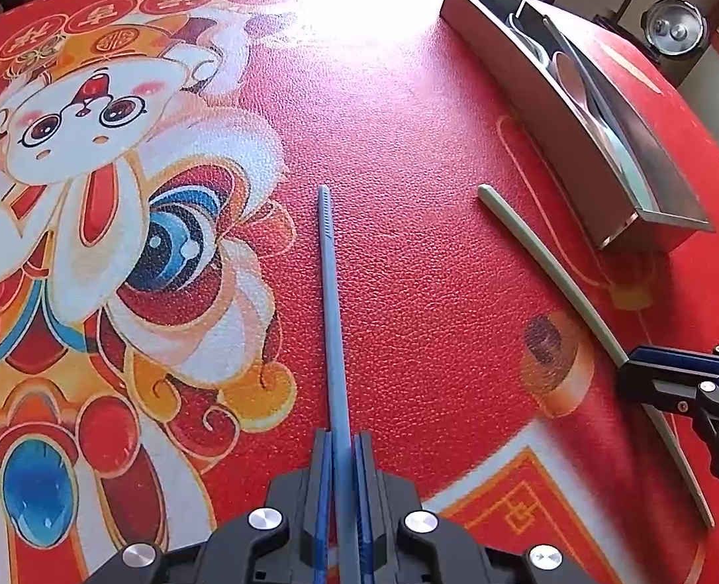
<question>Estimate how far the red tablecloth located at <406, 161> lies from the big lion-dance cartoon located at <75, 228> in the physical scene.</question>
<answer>Around 156 millimetres.</answer>
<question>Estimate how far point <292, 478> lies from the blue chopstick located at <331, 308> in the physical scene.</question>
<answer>Around 67 millimetres.</answer>
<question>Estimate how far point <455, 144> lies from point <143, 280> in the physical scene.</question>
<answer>Around 168 millimetres.</answer>
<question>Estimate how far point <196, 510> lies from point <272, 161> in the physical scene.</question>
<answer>Around 146 millimetres.</answer>
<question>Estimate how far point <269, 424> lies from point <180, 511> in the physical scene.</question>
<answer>Around 41 millimetres.</answer>
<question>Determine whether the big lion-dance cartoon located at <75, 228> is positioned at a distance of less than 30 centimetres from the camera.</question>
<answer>Yes.</answer>
